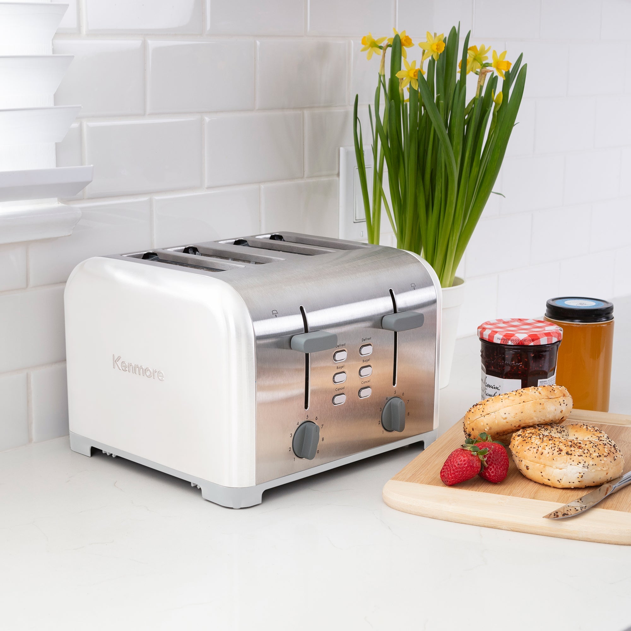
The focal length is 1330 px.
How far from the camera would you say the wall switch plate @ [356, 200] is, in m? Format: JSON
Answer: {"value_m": 1.626}
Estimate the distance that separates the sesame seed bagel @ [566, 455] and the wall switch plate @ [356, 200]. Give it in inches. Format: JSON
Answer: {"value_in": 21.4}
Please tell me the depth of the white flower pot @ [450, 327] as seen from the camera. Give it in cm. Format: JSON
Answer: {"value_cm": 152.3}
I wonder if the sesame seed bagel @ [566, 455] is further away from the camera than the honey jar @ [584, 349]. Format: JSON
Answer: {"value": false}
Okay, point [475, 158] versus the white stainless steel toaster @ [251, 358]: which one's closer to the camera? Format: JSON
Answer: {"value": "white stainless steel toaster @ [251, 358]"}
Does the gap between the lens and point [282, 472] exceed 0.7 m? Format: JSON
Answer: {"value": true}
